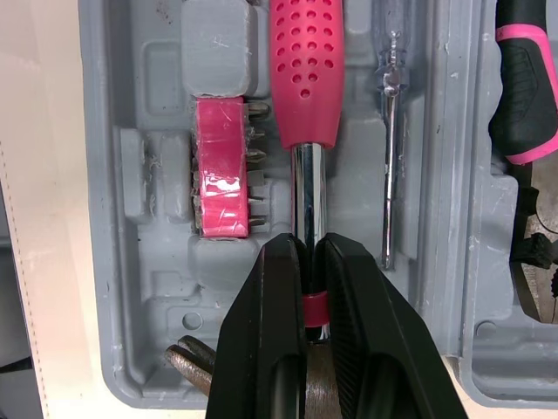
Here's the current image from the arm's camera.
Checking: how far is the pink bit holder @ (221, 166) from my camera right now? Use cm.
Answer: Close to 11 cm.
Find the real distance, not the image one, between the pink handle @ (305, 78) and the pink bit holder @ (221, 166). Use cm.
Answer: Approximately 4 cm.
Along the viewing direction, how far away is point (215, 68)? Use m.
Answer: Its depth is about 0.11 m.
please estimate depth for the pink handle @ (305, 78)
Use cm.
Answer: Maybe 10 cm.
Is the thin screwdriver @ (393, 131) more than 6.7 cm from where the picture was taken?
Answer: Yes.
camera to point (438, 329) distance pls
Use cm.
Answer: It's roughly 12 cm from the lens.
